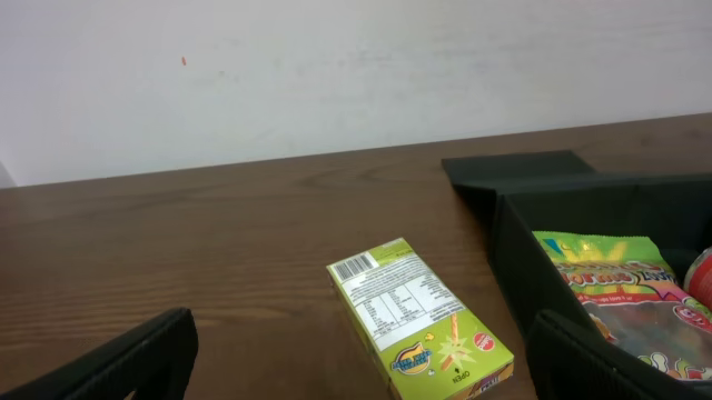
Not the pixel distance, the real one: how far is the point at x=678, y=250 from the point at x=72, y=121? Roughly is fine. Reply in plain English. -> Measured point to point, the point at x=678, y=250 and the point at x=72, y=121 are 810 mm apart.
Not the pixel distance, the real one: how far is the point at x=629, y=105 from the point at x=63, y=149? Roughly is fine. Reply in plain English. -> Measured point to point, the point at x=629, y=105 and the point at x=63, y=149 are 948 mm apart.
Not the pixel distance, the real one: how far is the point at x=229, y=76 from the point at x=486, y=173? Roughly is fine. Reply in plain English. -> Measured point to point, the point at x=229, y=76 and the point at x=486, y=173 are 405 mm apart.
